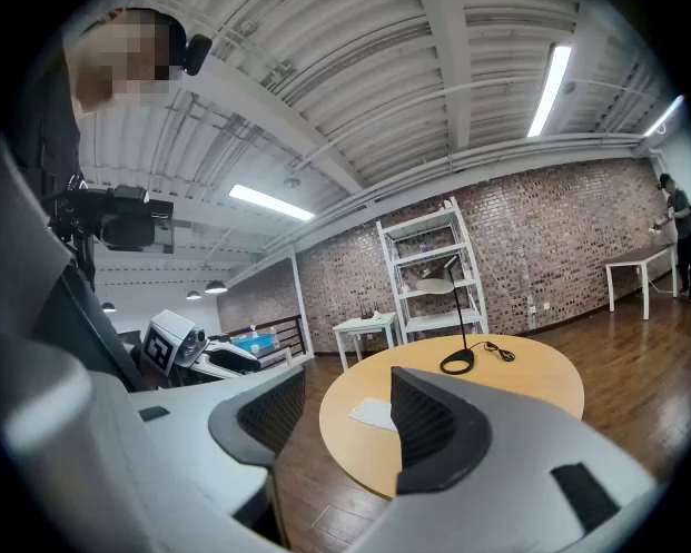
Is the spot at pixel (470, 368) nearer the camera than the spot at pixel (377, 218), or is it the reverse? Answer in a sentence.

Comparing the spot at pixel (470, 368) with the spot at pixel (377, 218), the nearer to the camera is the spot at pixel (470, 368).

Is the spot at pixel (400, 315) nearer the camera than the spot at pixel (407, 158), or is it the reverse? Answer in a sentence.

Comparing the spot at pixel (400, 315) with the spot at pixel (407, 158), the nearer to the camera is the spot at pixel (400, 315).

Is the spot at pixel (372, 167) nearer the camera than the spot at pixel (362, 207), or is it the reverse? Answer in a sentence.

Comparing the spot at pixel (372, 167) with the spot at pixel (362, 207), the nearer to the camera is the spot at pixel (372, 167).

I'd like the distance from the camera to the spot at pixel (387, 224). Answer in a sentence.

The camera sees the spot at pixel (387, 224) at a depth of 9.0 ft.

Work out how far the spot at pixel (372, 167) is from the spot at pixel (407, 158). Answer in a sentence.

The straight-line distance between the spot at pixel (372, 167) and the spot at pixel (407, 158) is 1.9 ft.

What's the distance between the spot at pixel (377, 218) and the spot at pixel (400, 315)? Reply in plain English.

Straight-line distance, the spot at pixel (377, 218) to the spot at pixel (400, 315): 5.7 ft.

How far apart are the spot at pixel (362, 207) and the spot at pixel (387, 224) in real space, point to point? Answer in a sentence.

The Euclidean distance from the spot at pixel (362, 207) to the spot at pixel (387, 224) measures 1.9 ft.

